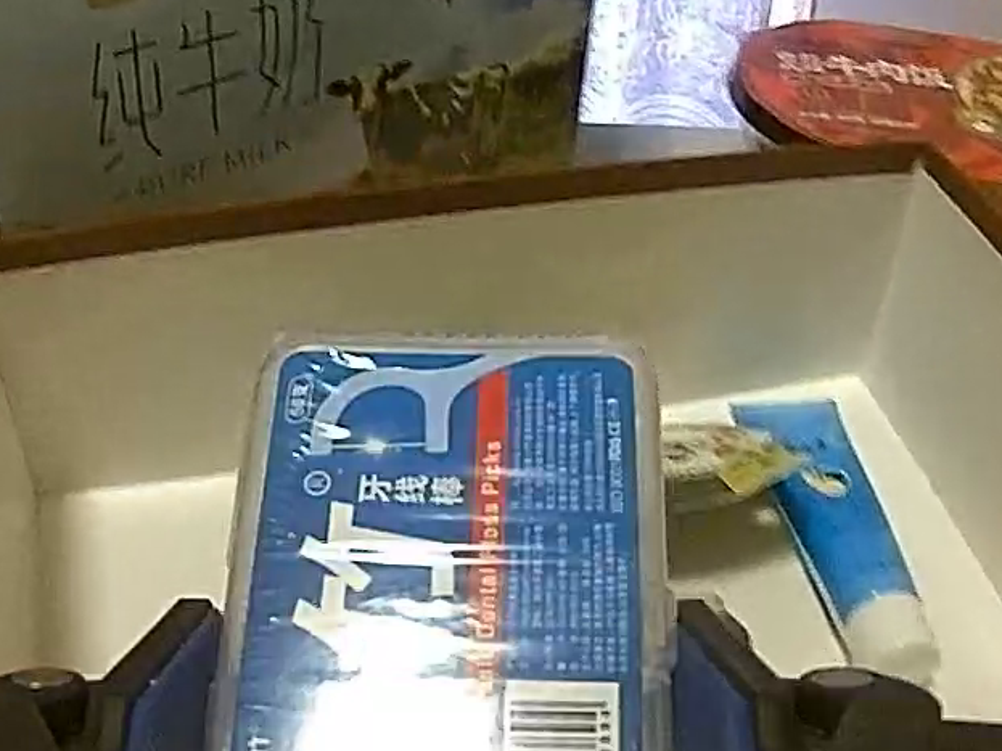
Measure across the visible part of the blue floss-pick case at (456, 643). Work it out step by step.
True size ~ 5.2 cm
Endpoints: (224, 642), (669, 645)
Size in the image = sqrt((669 - 224)**2 + (645 - 642)**2) = 445 px
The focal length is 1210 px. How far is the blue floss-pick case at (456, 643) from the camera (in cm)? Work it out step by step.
Distance = focal length * true size / size in the image = 1210 * 5.2 / 445 = 14.1 cm
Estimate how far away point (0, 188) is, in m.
0.381
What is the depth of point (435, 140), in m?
0.492
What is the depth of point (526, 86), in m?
0.508
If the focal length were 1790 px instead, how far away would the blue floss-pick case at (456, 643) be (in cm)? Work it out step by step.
Distance = focal length * true size / size in the image = 1790 * 5.2 / 445 = 20.9 cm
